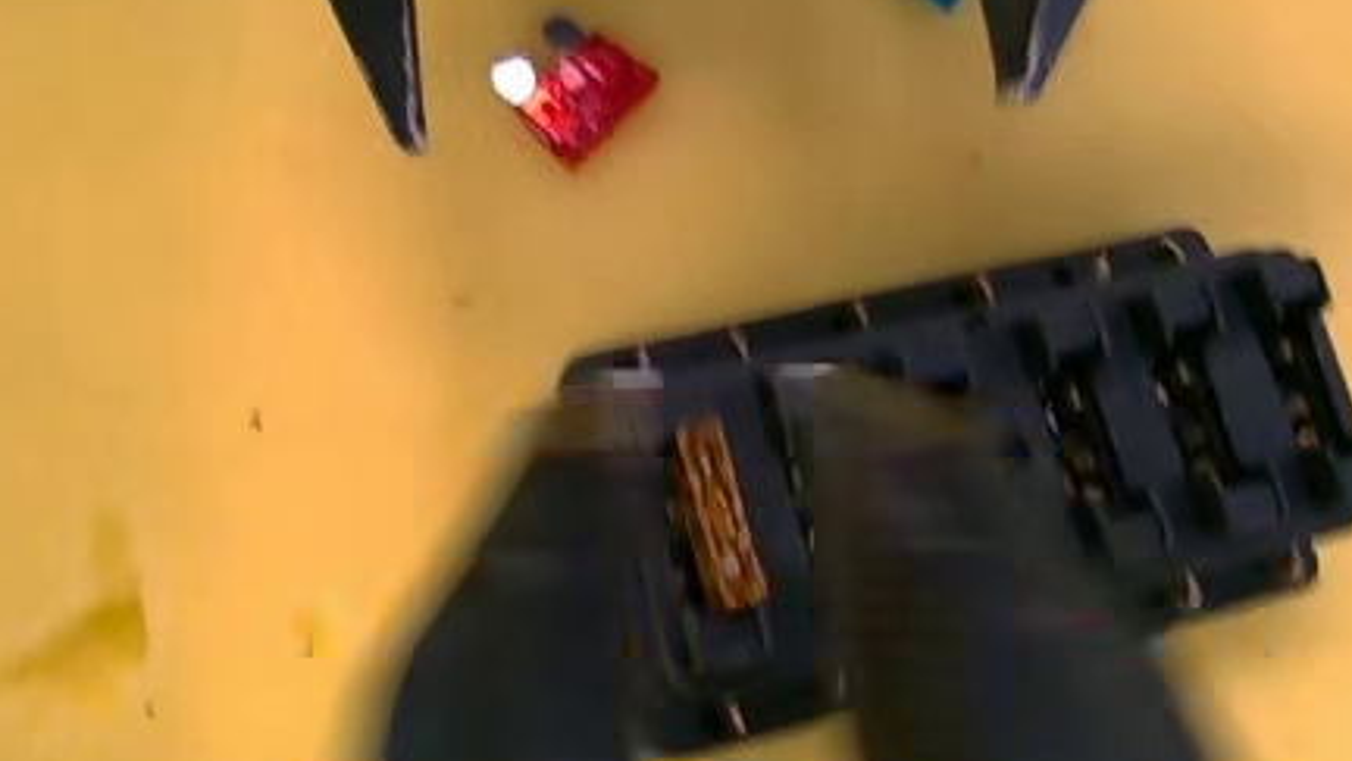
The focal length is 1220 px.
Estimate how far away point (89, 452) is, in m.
0.155
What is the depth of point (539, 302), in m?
0.167
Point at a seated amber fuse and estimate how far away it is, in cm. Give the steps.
Pixel: (727, 565)
Opposite edges: (690, 425), (741, 609)
Size in pixels = √((741 - 690)² + (609 - 425)²) = 191 px
Real size ≈ 2.1 cm
Distance from the camera = focal length × real size / size in pixels = 1220 × 2.1 / 191 = 13.4 cm
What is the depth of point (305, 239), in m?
0.165
